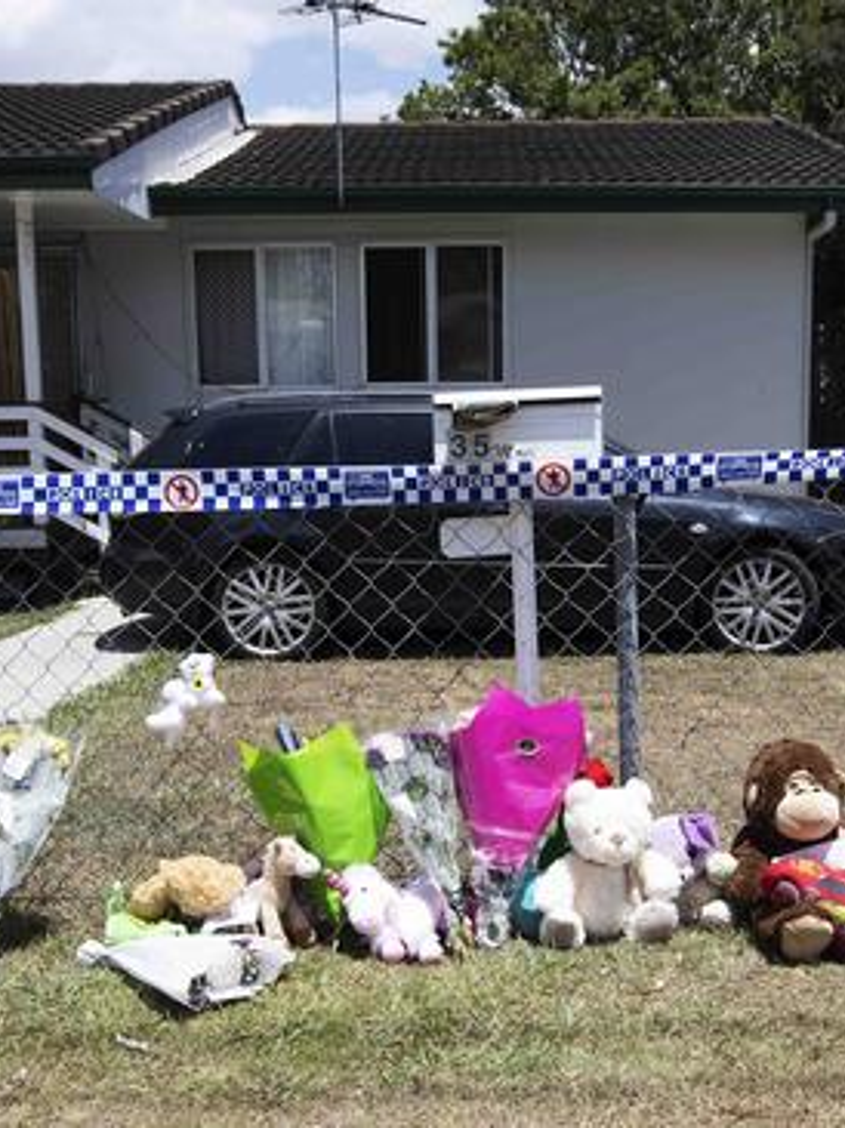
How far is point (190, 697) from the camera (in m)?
3.93
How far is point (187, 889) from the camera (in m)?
3.53
